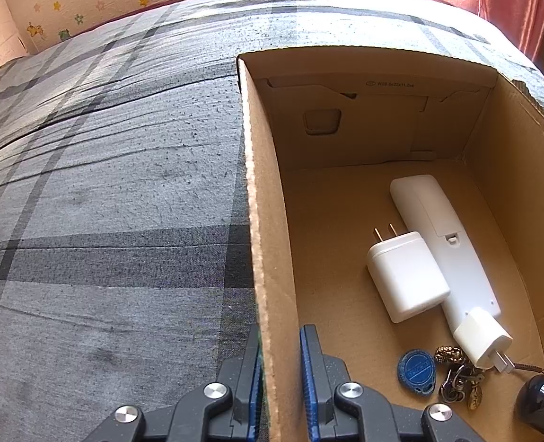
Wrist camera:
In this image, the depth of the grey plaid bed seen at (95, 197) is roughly 27 centimeters.
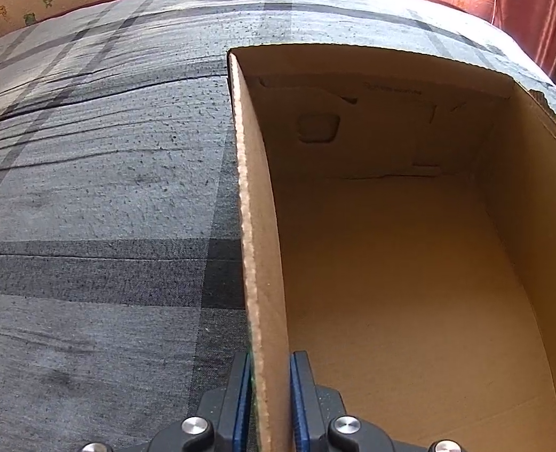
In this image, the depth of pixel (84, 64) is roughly 45 centimeters.
